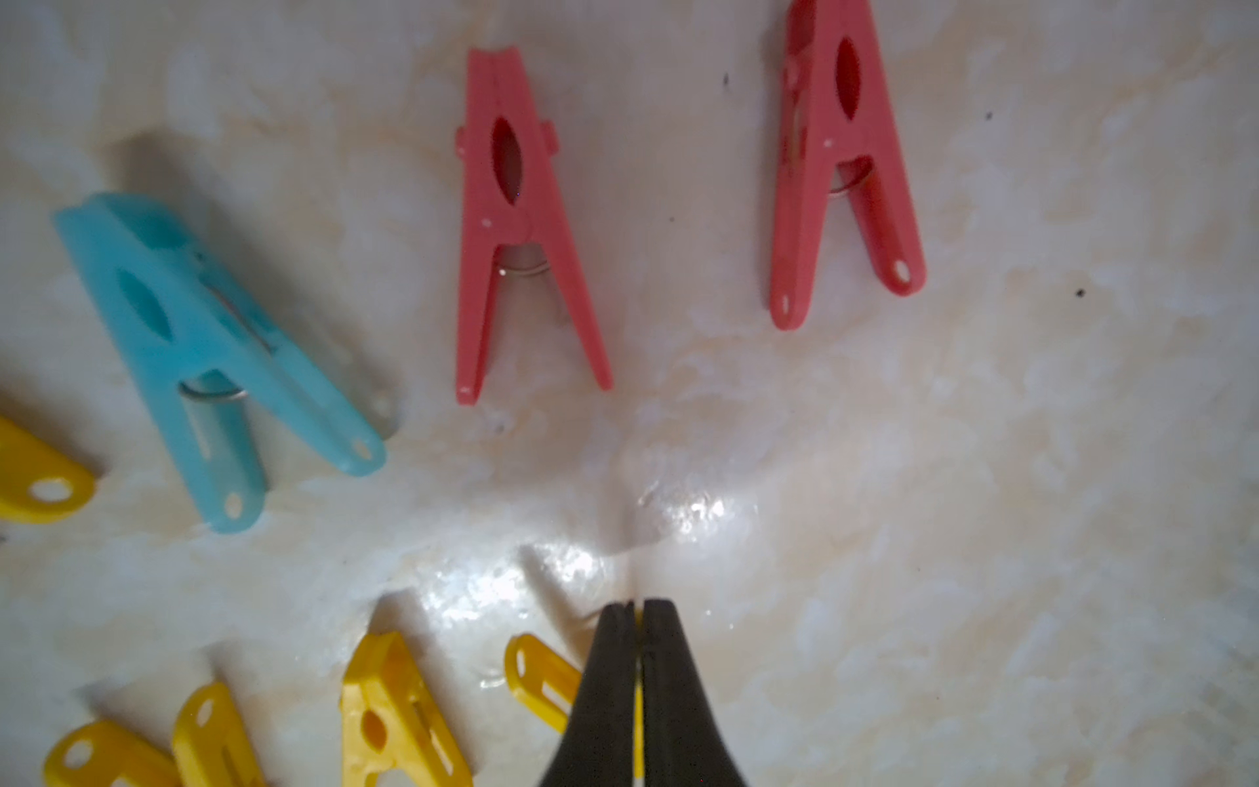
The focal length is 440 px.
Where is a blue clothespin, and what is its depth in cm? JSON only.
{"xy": [203, 348], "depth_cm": 7.2}
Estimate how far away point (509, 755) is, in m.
0.122
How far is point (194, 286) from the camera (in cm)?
7.1
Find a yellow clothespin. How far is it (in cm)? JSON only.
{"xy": [395, 733], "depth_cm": 10.0}
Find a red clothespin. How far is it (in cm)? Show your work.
Pixel: (837, 132)
Endpoints: (778, 164), (903, 164)
Apparent size = 903 - 778 = 125 px
Real size ≈ 2.3 cm
Distance from the camera = focal length × real size / apparent size = 440 × 2.3 / 125 = 8.1 cm
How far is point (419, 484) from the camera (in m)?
0.097
